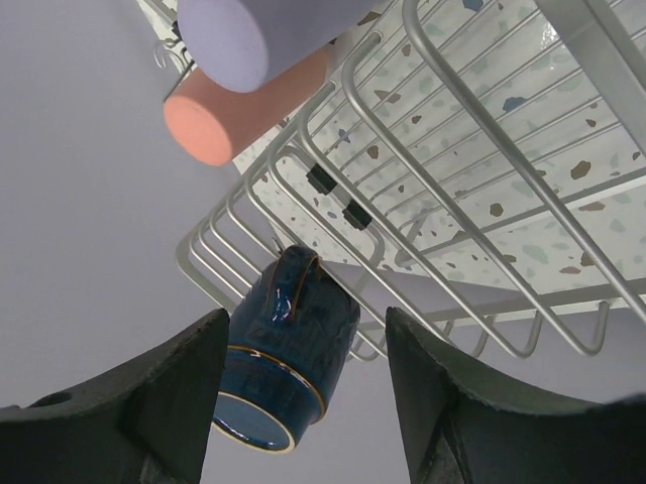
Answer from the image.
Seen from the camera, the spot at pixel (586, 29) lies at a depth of 7.5 cm.
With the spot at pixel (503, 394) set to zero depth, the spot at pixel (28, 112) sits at 34.3 cm.
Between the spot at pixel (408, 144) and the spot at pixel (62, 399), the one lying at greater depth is the spot at pixel (408, 144).
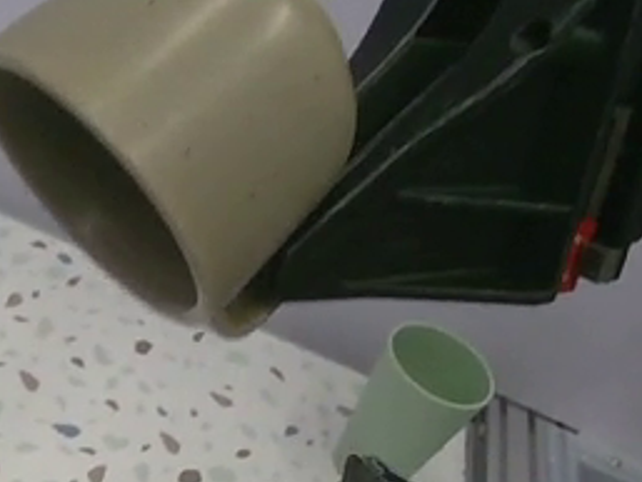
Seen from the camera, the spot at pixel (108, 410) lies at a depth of 73.9 cm.
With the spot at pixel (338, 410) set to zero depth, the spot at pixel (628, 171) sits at -59.9 cm.
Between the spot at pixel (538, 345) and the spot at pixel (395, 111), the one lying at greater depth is the spot at pixel (538, 345).
